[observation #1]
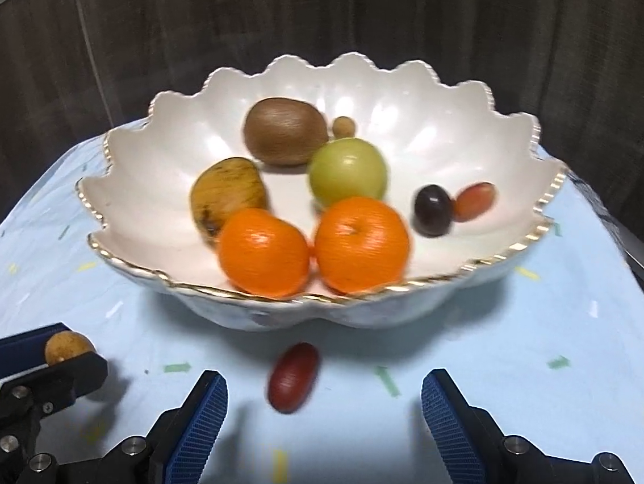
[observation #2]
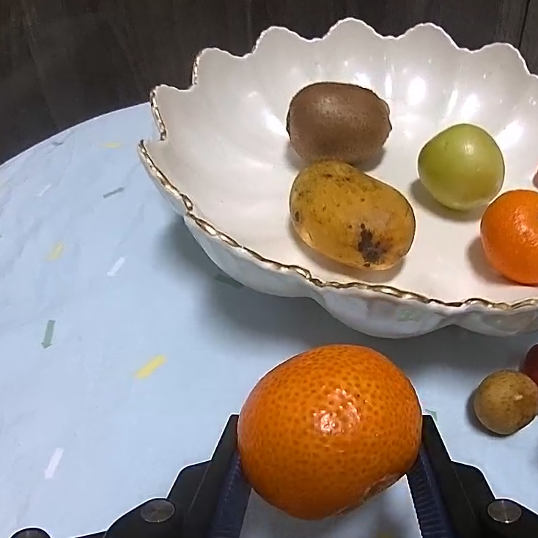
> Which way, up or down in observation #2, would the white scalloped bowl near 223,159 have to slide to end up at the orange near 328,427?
Down
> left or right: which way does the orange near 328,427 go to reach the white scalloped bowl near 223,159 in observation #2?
Left
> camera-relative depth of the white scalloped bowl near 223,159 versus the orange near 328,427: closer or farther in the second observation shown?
Farther
